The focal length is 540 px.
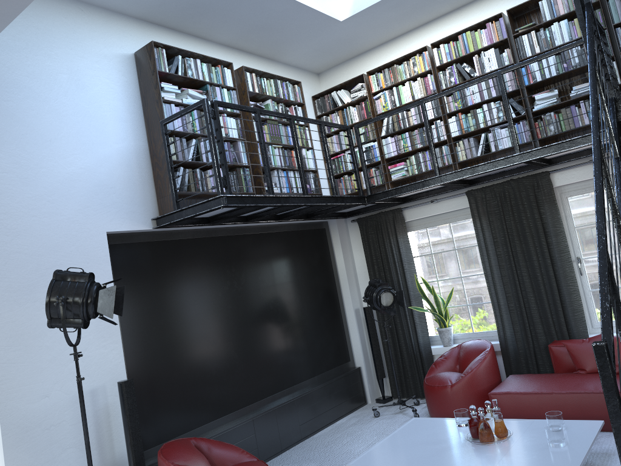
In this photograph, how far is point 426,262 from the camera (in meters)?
6.85

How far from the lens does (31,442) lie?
12.2 feet

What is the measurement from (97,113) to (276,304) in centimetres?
281

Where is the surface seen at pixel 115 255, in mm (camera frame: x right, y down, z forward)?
(-1696, 385, 4675)

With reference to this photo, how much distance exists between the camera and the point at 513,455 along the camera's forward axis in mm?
3810

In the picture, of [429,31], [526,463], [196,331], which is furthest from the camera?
[429,31]

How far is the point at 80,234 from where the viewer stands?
14.3 ft

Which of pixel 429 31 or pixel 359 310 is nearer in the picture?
pixel 429 31

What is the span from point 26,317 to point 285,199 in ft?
7.60

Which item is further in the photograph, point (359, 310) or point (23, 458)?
point (359, 310)

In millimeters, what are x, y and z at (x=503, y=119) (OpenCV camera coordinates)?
(2087, -992, 5824)

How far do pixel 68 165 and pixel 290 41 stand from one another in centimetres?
315

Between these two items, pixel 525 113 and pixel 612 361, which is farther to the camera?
pixel 525 113

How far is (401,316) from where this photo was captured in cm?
684

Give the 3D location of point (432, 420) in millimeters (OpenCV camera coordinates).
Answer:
(1127, 1930, 4957)

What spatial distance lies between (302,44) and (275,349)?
143 inches

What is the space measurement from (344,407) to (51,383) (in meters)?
3.69

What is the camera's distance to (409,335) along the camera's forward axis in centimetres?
672

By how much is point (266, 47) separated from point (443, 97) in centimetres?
219

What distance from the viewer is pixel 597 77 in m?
3.18

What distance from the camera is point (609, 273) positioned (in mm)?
2126

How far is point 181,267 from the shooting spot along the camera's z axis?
519 cm

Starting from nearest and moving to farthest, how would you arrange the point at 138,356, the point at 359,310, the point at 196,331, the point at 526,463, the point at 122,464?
the point at 526,463 → the point at 122,464 → the point at 138,356 → the point at 196,331 → the point at 359,310
